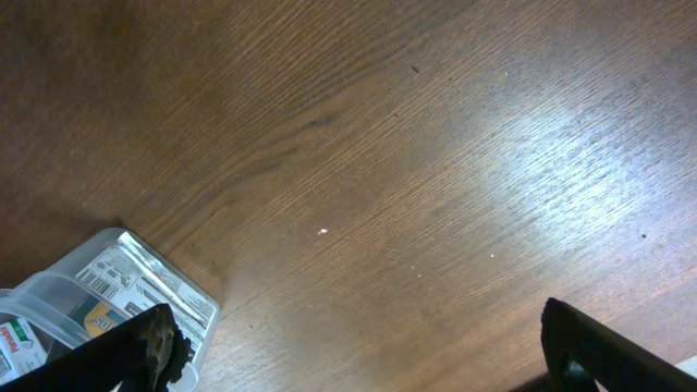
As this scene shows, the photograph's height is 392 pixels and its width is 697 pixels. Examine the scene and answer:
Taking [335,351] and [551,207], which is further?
[335,351]

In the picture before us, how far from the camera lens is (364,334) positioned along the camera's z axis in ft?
1.02

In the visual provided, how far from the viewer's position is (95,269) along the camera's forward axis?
219 millimetres

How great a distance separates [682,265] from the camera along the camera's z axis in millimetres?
285

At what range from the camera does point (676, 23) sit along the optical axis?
214mm

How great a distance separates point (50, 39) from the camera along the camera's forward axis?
0.703 feet

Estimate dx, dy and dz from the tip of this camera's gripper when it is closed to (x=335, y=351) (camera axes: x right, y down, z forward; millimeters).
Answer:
(-8, 107, 224)

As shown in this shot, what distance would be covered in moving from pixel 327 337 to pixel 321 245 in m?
0.09

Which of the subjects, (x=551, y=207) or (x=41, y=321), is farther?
(x=551, y=207)

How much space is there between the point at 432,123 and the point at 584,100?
0.331ft

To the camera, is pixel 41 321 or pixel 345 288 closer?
pixel 41 321

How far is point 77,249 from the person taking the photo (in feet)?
0.76

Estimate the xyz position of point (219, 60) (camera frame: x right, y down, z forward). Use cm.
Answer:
(-7.9, -8.4, 22.0)

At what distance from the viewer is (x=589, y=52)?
0.22 meters

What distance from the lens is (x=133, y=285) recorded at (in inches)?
9.13

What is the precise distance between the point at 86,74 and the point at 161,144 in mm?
60

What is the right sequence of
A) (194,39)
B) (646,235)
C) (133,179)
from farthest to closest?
(646,235) → (133,179) → (194,39)

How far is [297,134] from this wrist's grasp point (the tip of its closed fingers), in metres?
0.17

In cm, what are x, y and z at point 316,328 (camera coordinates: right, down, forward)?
(-2.5, 11.6, 30.7)

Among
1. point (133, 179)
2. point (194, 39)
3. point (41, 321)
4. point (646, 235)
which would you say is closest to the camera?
point (41, 321)

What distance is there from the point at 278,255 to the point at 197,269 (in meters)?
0.07

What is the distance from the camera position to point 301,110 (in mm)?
233

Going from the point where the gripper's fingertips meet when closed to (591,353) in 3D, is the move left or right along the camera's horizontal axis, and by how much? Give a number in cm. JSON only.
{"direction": "right", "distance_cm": 4.9}

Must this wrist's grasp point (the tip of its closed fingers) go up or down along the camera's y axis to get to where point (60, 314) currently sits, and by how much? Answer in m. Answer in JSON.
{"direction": "down", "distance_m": 0.029}

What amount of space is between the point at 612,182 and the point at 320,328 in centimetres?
25.5

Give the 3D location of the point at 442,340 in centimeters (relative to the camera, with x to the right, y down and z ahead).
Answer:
(8.7, 13.0, 31.4)

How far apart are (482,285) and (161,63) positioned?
11.29 inches
